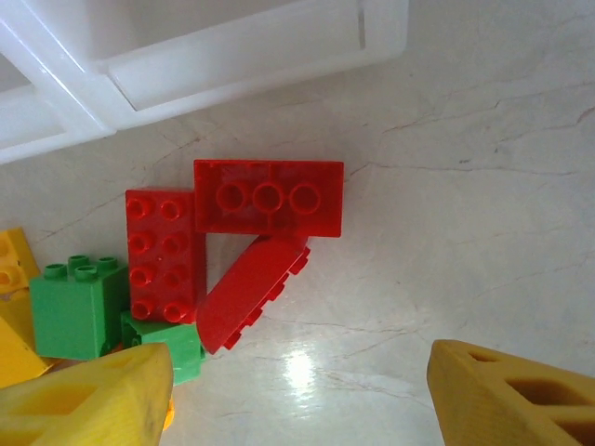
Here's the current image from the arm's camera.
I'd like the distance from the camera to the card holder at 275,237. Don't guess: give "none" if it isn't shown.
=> none
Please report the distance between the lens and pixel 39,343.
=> Estimated at 0.171 m.
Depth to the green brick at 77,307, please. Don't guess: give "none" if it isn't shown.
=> Close to 0.165 m.
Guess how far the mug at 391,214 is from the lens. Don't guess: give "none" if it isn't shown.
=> none
